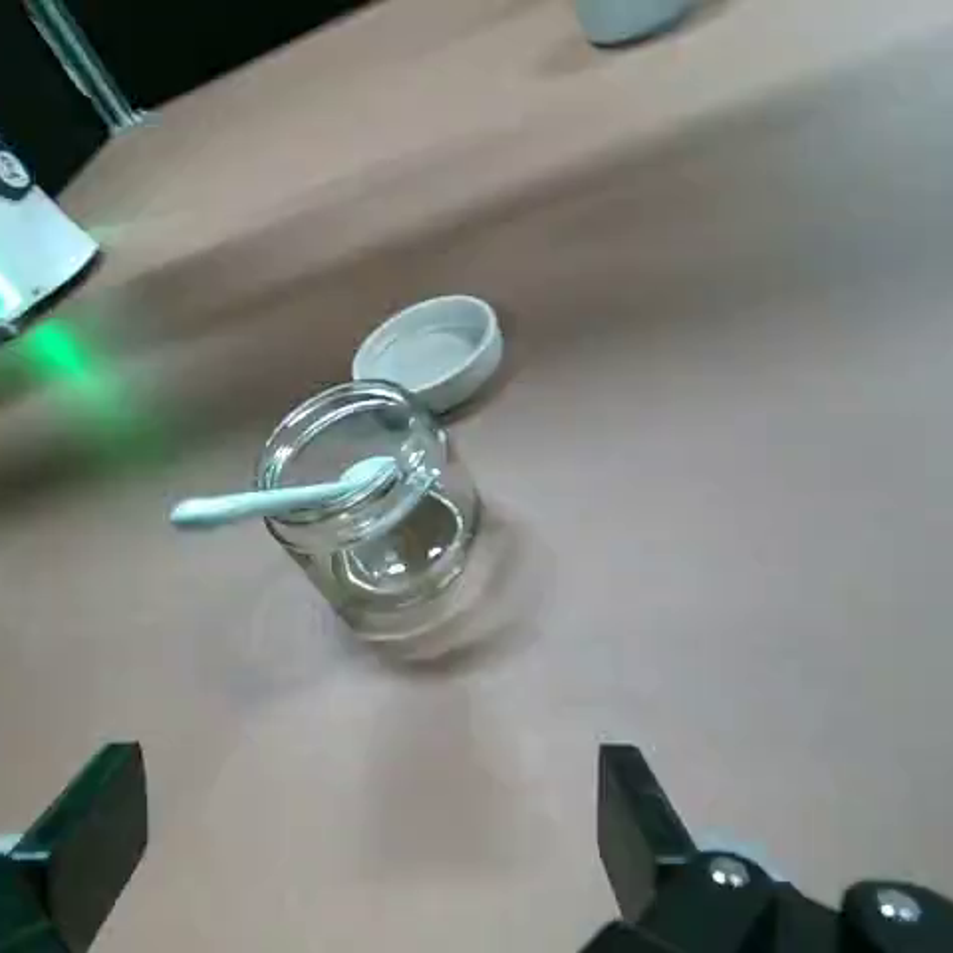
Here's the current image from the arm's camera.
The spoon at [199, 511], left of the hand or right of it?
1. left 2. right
1. left
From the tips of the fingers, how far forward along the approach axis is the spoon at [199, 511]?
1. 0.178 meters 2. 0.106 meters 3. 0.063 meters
2. 0.106 meters
